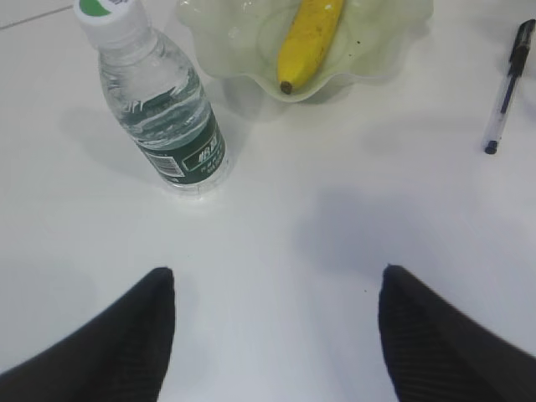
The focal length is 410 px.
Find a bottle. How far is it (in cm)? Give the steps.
Pixel: (163, 109)
Opposite edges: (109, 107), (195, 70)
Size in pixels = √((195 − 109)² + (107 − 70)²) = 94 px
Actual size ≈ 5.6 cm
Distance = focal length × actual size / size in pixels = 410 × 5.6 / 94 = 24.4 cm
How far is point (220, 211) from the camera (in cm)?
33.9
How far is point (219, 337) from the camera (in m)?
0.296
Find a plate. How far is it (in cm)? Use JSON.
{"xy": [377, 46], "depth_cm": 38.1}
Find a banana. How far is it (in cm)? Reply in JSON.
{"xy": [310, 38], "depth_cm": 35.9}
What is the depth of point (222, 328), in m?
0.299
